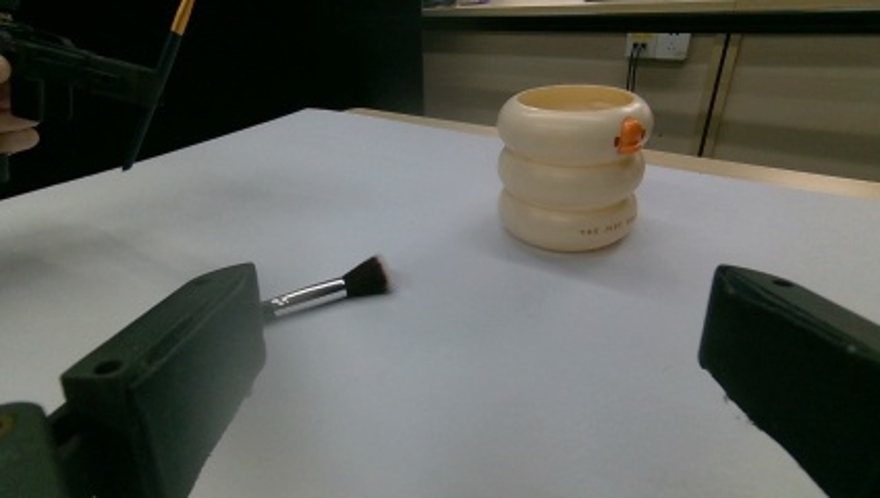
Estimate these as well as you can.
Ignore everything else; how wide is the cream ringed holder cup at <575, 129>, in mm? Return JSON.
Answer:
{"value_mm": 97}
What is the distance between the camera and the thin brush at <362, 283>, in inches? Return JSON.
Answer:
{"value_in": 11.4}
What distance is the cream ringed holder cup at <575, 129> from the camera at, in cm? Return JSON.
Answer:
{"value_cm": 27.3}
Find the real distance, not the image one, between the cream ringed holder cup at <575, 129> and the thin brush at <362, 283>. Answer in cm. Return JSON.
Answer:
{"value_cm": 16.4}
